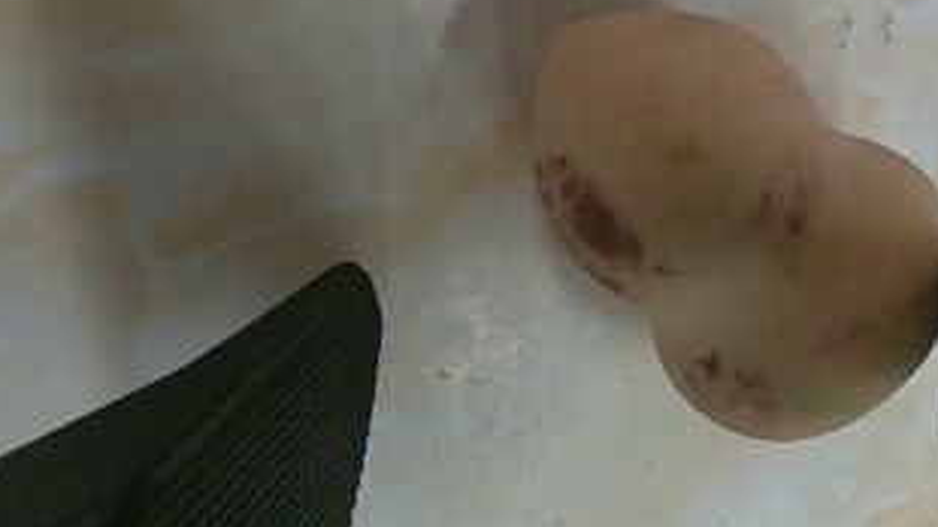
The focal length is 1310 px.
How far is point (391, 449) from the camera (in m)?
0.161
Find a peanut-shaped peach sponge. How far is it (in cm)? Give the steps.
Location: (739, 219)
Edge pixels: (543, 68), (912, 377)
Size in the image = √((912 − 543)² + (377 − 68)²) = 481 px
Physical size ≈ 5.3 cm
Distance = focal length × physical size / size in the image = 1310 × 5.3 / 481 = 14.4 cm
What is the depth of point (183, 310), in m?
0.144
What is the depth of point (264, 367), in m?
0.108
